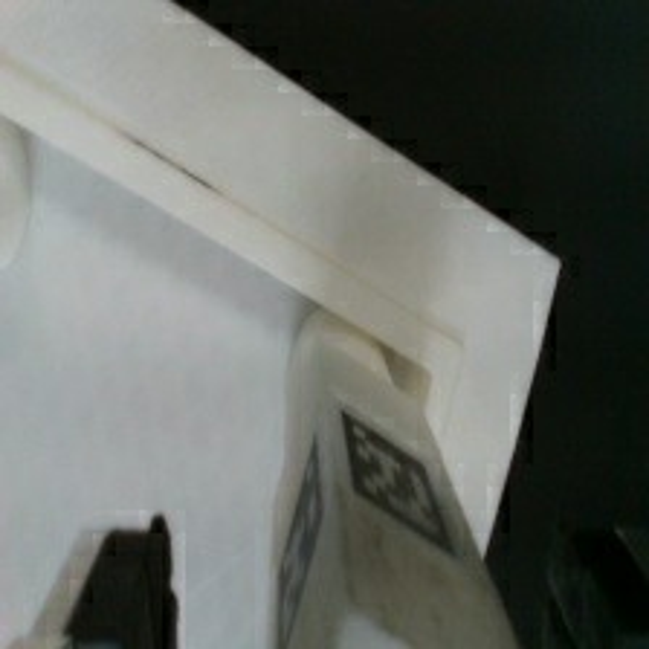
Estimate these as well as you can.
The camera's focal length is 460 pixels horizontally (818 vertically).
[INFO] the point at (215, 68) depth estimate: 11.0 cm
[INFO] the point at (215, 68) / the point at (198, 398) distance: 6.3 cm
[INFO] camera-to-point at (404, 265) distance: 12.1 cm
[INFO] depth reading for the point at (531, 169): 14.6 cm
